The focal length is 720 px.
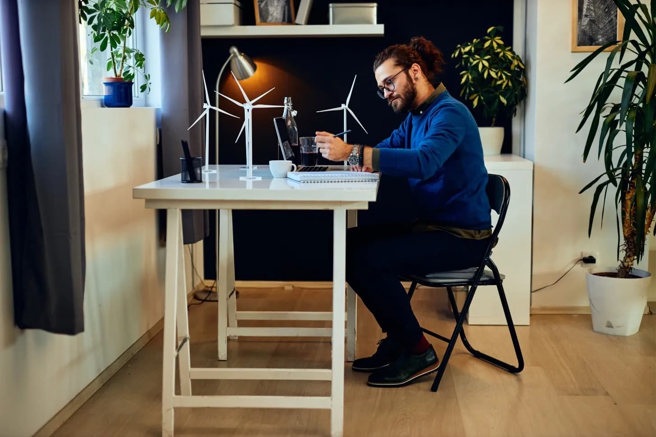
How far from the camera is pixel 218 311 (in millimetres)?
3227

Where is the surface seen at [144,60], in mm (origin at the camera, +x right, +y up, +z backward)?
(-831, 716, -3277)

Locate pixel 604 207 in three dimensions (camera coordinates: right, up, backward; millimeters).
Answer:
(1390, 58, -3639)

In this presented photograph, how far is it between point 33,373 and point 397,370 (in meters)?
1.29

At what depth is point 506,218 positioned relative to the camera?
11.5 feet

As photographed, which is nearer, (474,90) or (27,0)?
(27,0)

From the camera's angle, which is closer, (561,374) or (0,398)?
(0,398)

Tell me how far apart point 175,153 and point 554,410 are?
6.33 feet

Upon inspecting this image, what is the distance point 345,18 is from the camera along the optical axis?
3936 millimetres

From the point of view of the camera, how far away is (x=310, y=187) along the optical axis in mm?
2186

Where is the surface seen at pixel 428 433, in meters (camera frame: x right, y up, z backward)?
(0.32, -0.69, -2.33)

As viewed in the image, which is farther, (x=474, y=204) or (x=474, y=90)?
(x=474, y=90)

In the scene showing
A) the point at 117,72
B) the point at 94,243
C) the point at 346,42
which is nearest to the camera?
the point at 94,243

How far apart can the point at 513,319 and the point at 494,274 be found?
2.76 feet

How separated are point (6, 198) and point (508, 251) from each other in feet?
7.55

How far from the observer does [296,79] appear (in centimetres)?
421

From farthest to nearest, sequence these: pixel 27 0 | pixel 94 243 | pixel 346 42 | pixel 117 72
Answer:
pixel 346 42
pixel 117 72
pixel 94 243
pixel 27 0

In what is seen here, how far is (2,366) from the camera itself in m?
2.07

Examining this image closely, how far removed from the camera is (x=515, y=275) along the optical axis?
138 inches

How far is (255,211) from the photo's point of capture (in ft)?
14.3

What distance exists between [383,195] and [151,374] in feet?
6.17

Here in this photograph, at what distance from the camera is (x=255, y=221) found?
4.36 metres

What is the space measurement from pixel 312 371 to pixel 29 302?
938 millimetres
